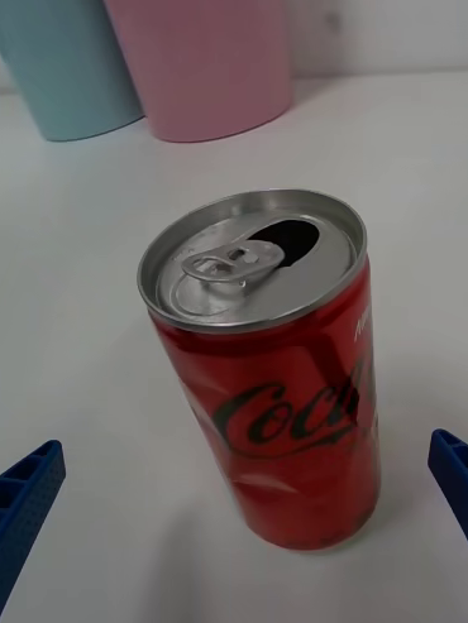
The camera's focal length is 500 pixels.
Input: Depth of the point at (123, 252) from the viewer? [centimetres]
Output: 33.1 centimeters
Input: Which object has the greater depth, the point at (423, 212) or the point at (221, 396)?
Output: The point at (423, 212)
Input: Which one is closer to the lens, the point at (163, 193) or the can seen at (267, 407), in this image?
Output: The can seen at (267, 407)
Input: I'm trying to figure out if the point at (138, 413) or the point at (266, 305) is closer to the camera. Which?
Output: The point at (266, 305)
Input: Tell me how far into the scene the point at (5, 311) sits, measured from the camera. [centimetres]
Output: 30.8 centimeters
